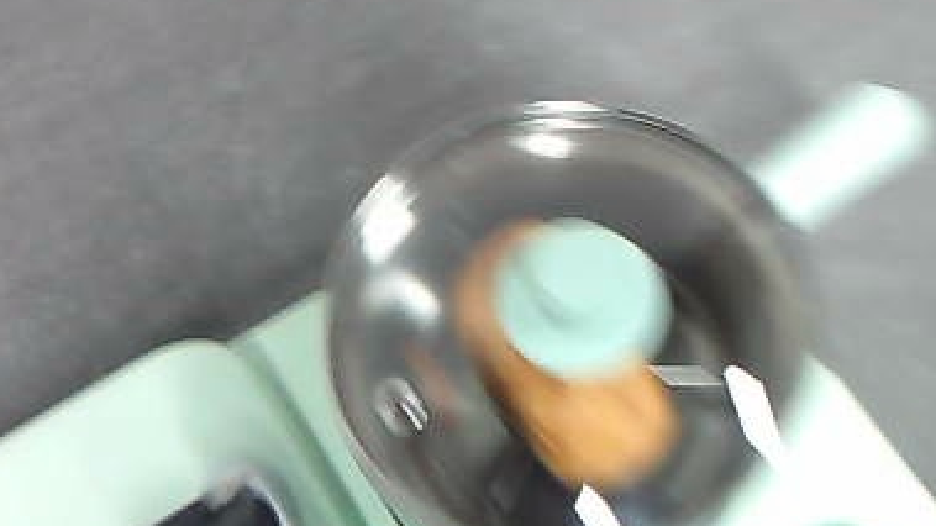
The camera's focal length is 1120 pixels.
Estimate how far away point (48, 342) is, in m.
0.491
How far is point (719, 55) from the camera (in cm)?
57.0
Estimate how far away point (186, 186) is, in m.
0.525
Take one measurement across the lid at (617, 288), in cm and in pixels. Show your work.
True size ≈ 15.5 cm
Edges: (373, 481), (752, 183)
Apparent size = √((752 − 373)² + (481 − 183)²) = 482 px
